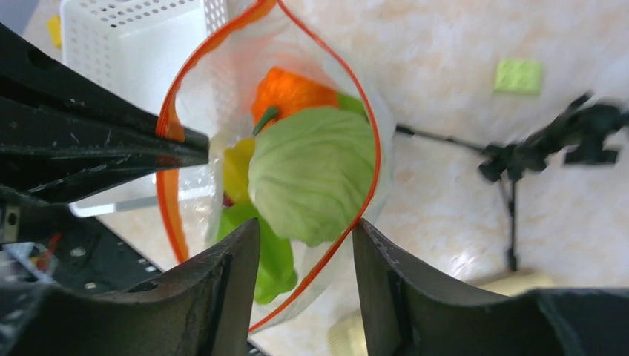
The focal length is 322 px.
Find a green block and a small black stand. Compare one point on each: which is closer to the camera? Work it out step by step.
Green block: at (520, 74), depth ≈ 33.9 cm
Small black stand: at (534, 156), depth ≈ 20.9 cm
Compare the depths: 20.9 < 33.9
Closer to the camera: small black stand
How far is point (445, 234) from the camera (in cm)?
36.1
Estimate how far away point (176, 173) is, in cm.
19.0
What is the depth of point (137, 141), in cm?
14.2
